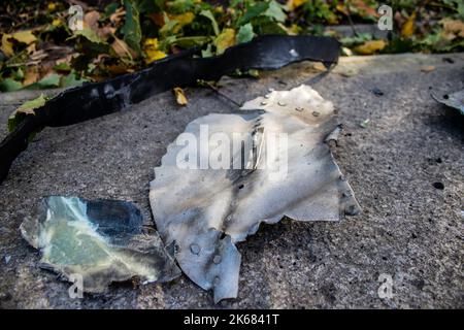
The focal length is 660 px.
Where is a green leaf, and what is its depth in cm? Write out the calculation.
Location: (25, 111)
Edges: (8, 125), (45, 96)
Span in pixels = √((45 − 8)² + (125 − 96)²) = 47 px
Actual span ≈ 6.4 cm
Depth = focal length × actual span ÷ span in pixels = 660 × 6.4 ÷ 47 = 89.9 cm
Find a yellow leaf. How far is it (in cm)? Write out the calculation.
Location: (370, 46)
Edges: (355, 51), (386, 43)
Span in pixels = √((386 − 355)² + (51 − 43)²) = 32 px
Actual span ≈ 6.1 cm
Depth = focal length × actual span ÷ span in pixels = 660 × 6.1 ÷ 32 = 125.8 cm
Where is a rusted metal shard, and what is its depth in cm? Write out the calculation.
Location: (246, 186)
Edges: (166, 243), (333, 111)
Span in pixels = √((333 − 166)² + (243 − 111)²) = 213 px
Actual span ≈ 26.0 cm
Depth = focal length × actual span ÷ span in pixels = 660 × 26.0 ÷ 213 = 80.6 cm
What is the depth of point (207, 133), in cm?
91.8
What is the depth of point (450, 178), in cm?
86.5
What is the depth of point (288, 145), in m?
0.853
